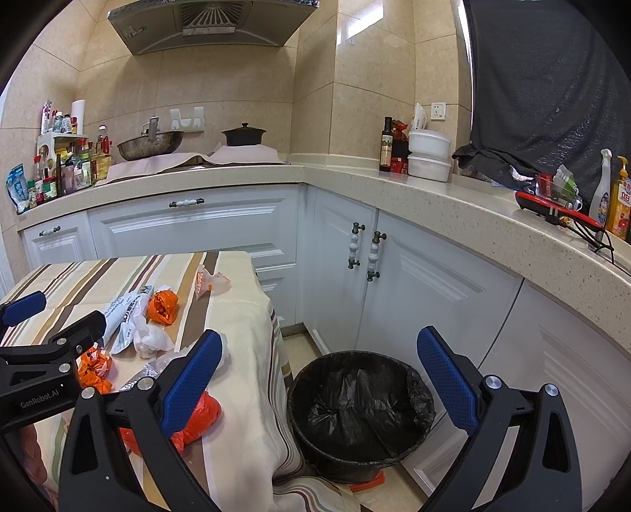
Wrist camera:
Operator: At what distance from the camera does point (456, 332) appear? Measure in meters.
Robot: About 0.356 m.
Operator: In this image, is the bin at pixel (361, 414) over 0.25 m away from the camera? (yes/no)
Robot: Yes.
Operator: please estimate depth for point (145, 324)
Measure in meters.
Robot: About 0.214 m.
